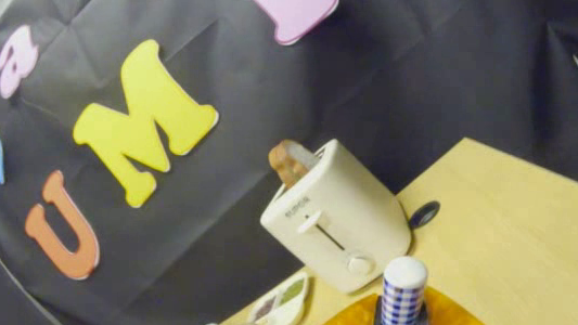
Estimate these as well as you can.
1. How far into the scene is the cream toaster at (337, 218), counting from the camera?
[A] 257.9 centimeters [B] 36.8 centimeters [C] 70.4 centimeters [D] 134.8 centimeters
B
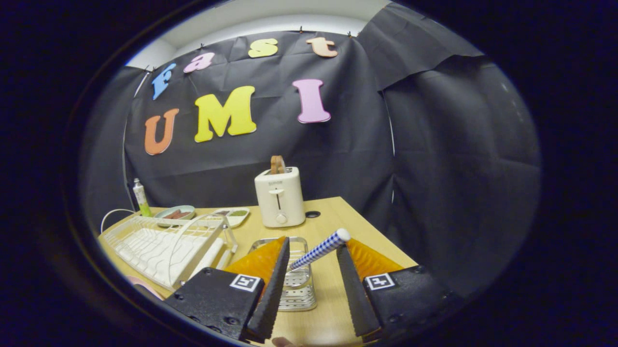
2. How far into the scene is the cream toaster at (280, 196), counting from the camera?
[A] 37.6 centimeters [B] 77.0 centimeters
A
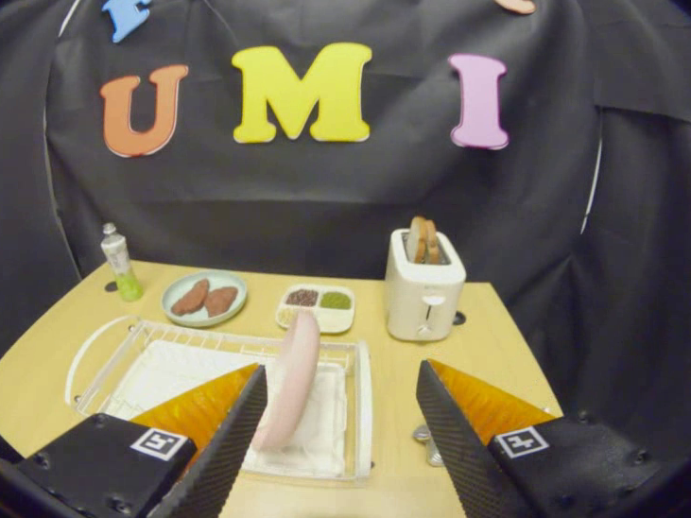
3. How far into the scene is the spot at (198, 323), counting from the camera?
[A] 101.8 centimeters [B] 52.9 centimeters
B
